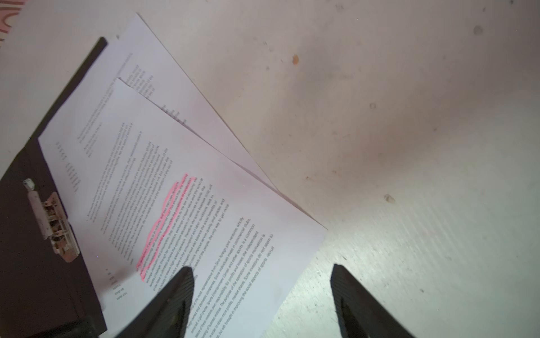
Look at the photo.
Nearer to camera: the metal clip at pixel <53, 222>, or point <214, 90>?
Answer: Point <214, 90>
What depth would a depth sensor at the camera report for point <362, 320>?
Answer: About 68 millimeters
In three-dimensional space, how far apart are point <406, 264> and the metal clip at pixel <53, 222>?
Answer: About 451 millimeters
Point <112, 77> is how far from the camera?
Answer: About 248 millimeters
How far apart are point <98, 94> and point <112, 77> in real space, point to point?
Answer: About 32 millimeters
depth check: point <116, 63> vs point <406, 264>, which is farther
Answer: Point <116, 63>
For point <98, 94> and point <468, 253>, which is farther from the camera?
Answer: Point <98, 94>
